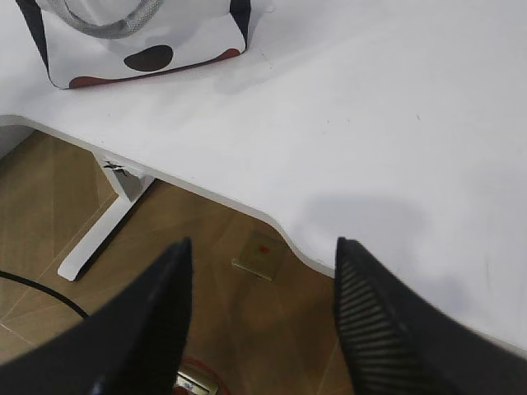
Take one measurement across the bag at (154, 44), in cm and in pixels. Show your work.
True span: about 23.7 cm
Opposite edges: (36, 44), (246, 44)
Apparent span = 246 - 36 = 210 px
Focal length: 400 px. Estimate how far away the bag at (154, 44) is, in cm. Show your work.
Distance from the camera = focal length * true span / apparent span = 400 * 23.7 / 210 = 45.1 cm
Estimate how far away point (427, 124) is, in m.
0.436
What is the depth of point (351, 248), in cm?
11.0
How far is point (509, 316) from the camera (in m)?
0.317
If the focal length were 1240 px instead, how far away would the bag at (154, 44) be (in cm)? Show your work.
Distance from the camera = focal length * true span / apparent span = 1240 * 23.7 / 210 = 139.9 cm
